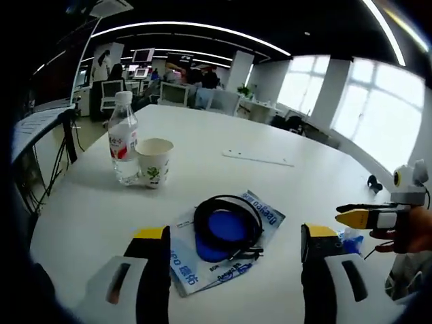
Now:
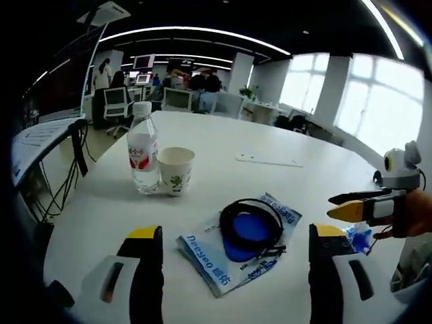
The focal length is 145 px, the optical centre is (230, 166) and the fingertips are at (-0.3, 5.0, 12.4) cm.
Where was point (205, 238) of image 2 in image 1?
[176, 233]
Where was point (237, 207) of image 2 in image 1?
[214, 203]
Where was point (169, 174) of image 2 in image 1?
[146, 165]
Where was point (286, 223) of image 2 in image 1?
[267, 224]
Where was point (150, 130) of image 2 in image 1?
[129, 119]
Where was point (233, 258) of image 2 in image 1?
[205, 257]
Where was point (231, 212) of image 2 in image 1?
[207, 208]
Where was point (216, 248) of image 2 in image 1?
[186, 245]
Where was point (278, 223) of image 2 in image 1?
[258, 223]
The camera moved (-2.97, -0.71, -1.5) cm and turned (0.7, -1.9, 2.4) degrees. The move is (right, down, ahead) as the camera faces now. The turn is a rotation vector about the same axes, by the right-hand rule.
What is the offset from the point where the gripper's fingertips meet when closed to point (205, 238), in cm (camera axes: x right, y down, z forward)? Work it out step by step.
In image 1: (176, 233)
Lens distortion: too large to triangulate
Depth: about 20.5 cm
Right of the camera: about -4.1 cm
Down from the camera: about 11.3 cm
Offset = (right, down, depth) - fingertips = (-4.1, 11.3, 20.5) - (-0.3, 5.0, 12.4) = (-3.8, 6.3, 8.1) cm
Is that point where the fingertips would close? no
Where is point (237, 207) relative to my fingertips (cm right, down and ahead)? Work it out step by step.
In image 1: (214, 203)
Lens distortion: small
Corrected for the turn = (214, 203) rotated by (-0.7, 1.9, -2.4) degrees = (220, 205)
Disparity in x = 220 - 237 = -17 px
Pixels from centre = 220 - 230 = -10 px
Depth = (focal length * move right - pixels from centre * move ahead) / disparity = (145 * (-2.97) - (-10) * (-1.5)) / (-17) = (-430.65 - 15) / (-17) = -445.65 / (-17) = 26.2 cm
Right of the camera = (x - centre x) * depth / focal length = (237 - 230) * 26.2 / 145 = 1.3 cm
Down from the camera = (y - centre y) * depth / focal length = (207 - 166) * 26.2 / 145 = 7.4 cm
Offset = (right, down, depth) - fingertips = (1.3, 7.4, 26.2) - (-0.3, 5.0, 12.4) = (1.6, 2.4, 13.8) cm
Is that point where the fingertips would close? no
